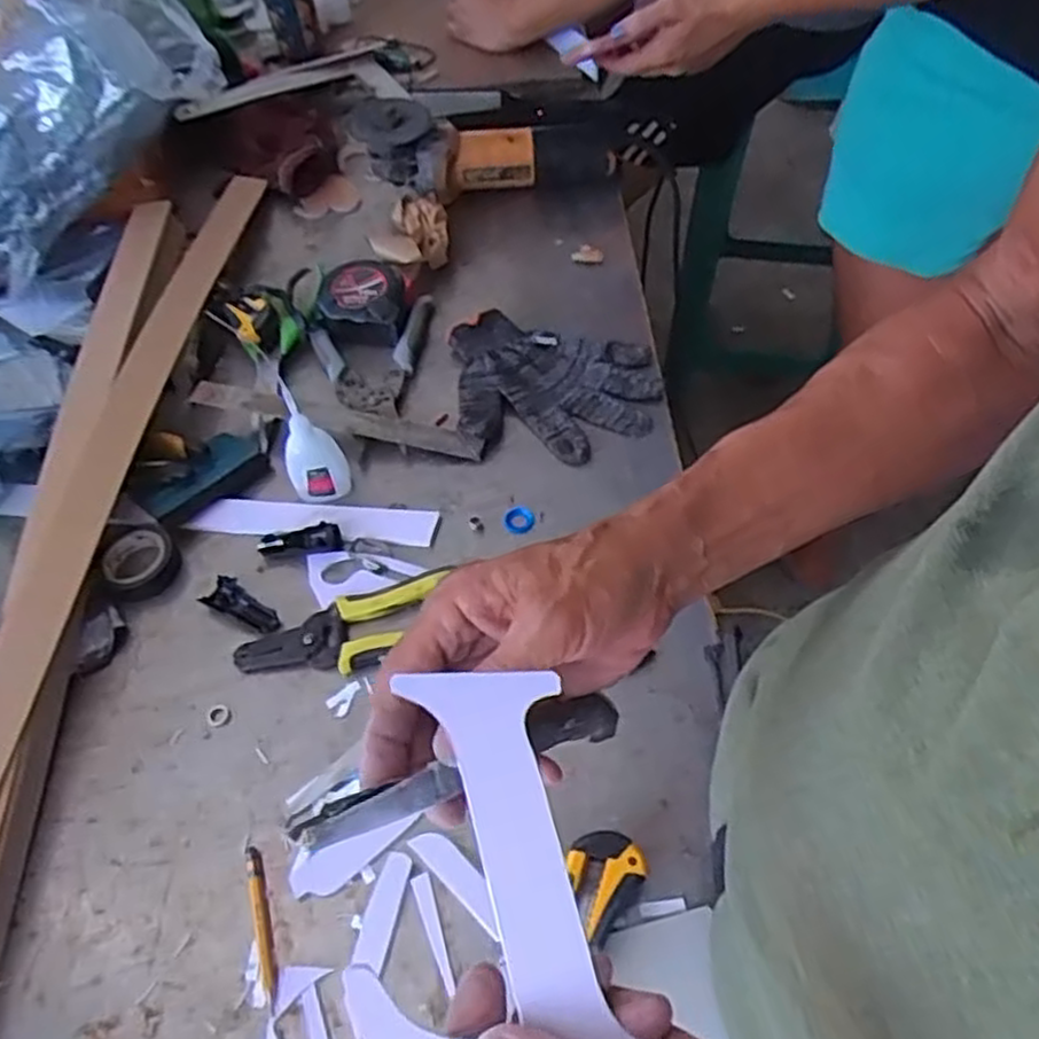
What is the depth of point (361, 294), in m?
0.768
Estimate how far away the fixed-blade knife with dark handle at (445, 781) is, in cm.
31.5
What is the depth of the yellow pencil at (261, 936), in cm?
47.5
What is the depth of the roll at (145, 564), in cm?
63.4
